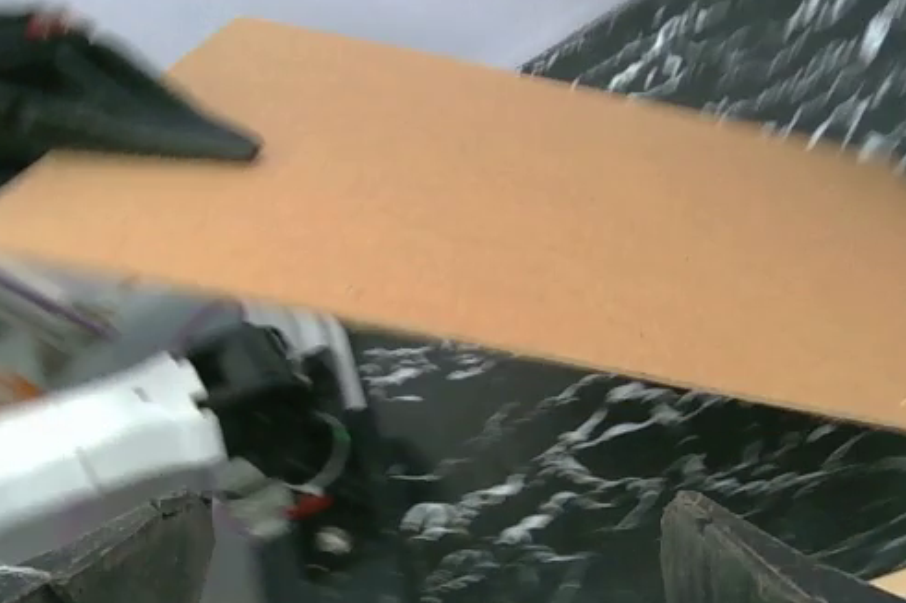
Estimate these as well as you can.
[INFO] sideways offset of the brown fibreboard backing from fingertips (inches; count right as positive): 0.4
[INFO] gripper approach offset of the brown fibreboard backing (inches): 7.0
